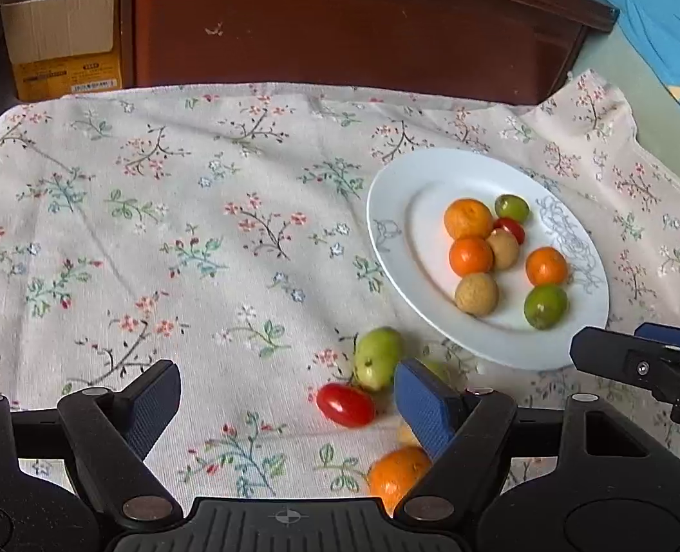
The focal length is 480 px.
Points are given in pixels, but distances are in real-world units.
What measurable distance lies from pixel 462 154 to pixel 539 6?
16.6 centimetres

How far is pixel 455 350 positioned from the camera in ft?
0.943

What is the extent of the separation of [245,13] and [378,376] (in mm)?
283

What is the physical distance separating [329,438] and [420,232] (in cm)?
16.3

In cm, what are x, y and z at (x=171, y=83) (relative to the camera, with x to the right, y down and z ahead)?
(-13.8, -16.0, 35.9)

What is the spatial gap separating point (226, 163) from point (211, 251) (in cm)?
8.3

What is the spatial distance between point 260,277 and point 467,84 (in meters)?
0.308

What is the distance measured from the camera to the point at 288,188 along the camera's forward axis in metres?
0.334

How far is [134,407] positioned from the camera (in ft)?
0.341

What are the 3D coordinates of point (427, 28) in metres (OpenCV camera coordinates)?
(0.081, -0.216, 0.379)

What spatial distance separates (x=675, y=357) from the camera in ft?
0.471

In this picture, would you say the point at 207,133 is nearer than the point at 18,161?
No

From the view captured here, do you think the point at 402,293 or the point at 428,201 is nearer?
the point at 402,293

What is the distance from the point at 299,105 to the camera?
0.385 meters

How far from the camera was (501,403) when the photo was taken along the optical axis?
0.099m

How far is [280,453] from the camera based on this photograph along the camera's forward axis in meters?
0.222

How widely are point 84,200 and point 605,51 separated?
0.516m

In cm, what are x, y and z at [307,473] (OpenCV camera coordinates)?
(-1.4, 9.7, 22.1)

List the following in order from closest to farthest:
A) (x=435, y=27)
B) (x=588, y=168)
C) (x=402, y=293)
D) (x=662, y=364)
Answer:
(x=662, y=364) < (x=402, y=293) < (x=435, y=27) < (x=588, y=168)

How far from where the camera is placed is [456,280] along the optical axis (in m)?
0.316

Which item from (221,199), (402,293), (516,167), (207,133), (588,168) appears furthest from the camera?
(588,168)

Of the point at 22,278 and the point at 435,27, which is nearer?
the point at 22,278

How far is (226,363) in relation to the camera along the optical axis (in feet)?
0.814
